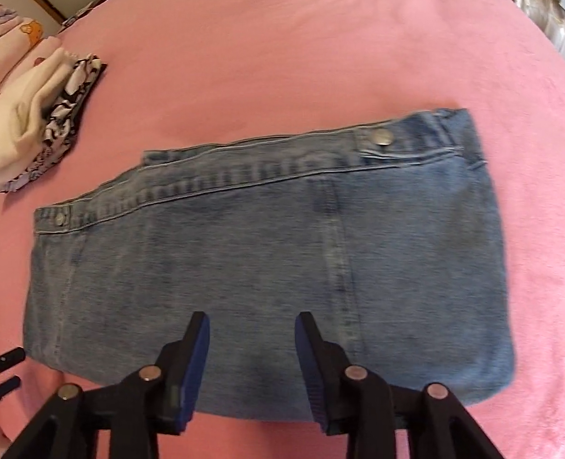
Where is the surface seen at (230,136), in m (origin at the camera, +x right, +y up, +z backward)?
(-0.052, 0.096, -0.276)

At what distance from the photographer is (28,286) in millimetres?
297

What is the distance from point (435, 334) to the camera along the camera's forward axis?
16.8 centimetres

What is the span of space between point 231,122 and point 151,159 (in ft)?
0.304

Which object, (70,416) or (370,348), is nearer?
(70,416)

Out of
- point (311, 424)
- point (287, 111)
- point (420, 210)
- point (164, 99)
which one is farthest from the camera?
point (164, 99)

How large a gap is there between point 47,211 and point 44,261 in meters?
0.072

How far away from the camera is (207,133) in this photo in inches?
11.24

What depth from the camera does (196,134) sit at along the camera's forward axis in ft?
0.952

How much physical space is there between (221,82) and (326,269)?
26.0 centimetres

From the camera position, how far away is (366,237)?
8.11 inches

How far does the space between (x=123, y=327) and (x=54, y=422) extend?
0.204 metres

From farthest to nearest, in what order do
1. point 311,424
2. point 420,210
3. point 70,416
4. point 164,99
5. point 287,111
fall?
point 164,99 → point 287,111 → point 420,210 → point 311,424 → point 70,416

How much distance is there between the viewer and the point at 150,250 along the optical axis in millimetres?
220

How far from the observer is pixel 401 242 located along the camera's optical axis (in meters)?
0.198

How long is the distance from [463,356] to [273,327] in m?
0.145

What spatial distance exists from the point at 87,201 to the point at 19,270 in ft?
0.780

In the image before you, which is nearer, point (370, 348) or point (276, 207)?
point (370, 348)

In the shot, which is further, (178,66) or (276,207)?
(178,66)

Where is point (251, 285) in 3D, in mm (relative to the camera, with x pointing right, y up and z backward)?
(-23, -42, -208)

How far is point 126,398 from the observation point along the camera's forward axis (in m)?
0.058

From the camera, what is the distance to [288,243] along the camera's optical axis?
0.687 feet

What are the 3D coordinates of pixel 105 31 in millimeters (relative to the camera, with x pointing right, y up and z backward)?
(-525, 640, -588)
